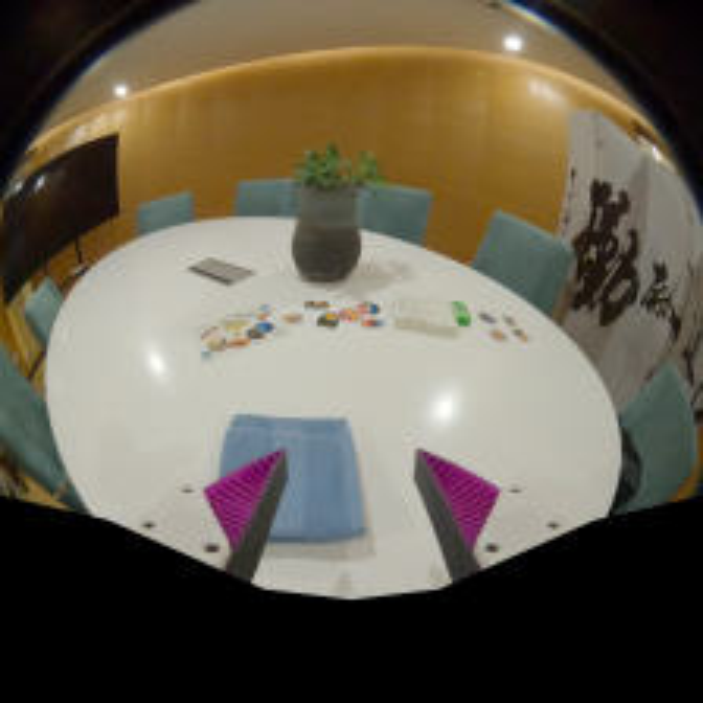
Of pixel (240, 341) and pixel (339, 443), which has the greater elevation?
Of pixel (240, 341) and pixel (339, 443), pixel (339, 443) is higher.

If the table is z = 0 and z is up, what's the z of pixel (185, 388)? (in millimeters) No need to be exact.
Relative to the table, the height of pixel (185, 388) is 0 millimetres.

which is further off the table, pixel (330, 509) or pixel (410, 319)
Of pixel (330, 509) and pixel (410, 319), pixel (330, 509) is higher.

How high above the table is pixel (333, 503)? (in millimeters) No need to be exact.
Relative to the table, the height of pixel (333, 503) is 44 millimetres.

